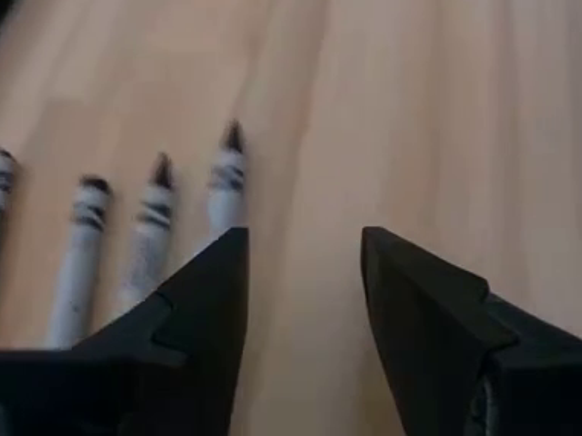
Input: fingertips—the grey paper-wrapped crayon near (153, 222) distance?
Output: approximately 1.8 in
